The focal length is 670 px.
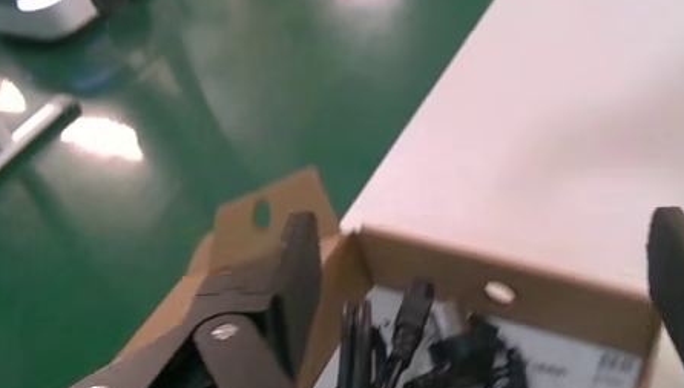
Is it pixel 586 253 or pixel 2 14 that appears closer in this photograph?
pixel 586 253

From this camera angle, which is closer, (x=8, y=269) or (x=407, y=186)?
(x=407, y=186)

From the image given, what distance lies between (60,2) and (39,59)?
18.5cm

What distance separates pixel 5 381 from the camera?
136.5 cm

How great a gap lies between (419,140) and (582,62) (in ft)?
0.500

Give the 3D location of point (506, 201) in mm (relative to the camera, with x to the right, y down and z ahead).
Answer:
(111, 5, 438)

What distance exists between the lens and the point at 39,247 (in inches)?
63.41

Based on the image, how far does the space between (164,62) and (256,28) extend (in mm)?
293

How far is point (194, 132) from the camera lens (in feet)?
5.975

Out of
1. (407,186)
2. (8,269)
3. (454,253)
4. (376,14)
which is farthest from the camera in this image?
(376,14)

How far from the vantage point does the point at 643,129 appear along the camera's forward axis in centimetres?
45.3

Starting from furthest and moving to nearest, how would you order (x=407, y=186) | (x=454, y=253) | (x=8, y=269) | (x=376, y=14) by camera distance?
(x=376, y=14), (x=8, y=269), (x=407, y=186), (x=454, y=253)

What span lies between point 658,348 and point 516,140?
20.4 cm

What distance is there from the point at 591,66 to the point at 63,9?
2017 mm

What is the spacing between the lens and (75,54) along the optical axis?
7.173 ft

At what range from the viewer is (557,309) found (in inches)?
13.34

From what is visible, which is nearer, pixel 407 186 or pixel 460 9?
pixel 407 186

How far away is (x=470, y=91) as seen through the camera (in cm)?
53.0

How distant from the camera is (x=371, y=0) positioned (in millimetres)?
2172

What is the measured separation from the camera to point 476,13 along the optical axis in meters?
2.042

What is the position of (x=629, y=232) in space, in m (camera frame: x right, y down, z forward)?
(0.179, 0.024, 0.394)

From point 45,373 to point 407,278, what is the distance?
3.837 feet

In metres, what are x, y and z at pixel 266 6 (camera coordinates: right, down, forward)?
(-0.235, -0.606, 2.239)
